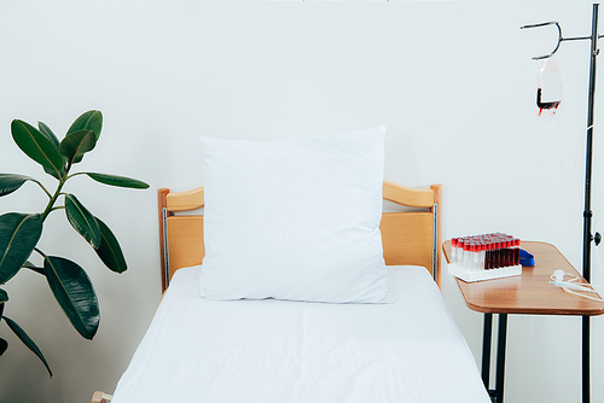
estimated width of the white pillow - 0.55 m
the blood bag length estimate - 0.16 m
longest side of the test tube rack - 0.20 m
the rubber plant leaf at pixel <74, 295> grasp width - 0.12 m
the rubber plant leaf at pixel <74, 295> size along longest axis - 0.27 m
the metal hook on iv stand at pixel <559, 38> / the blood bag at pixel <549, 87> distance - 0.15 m
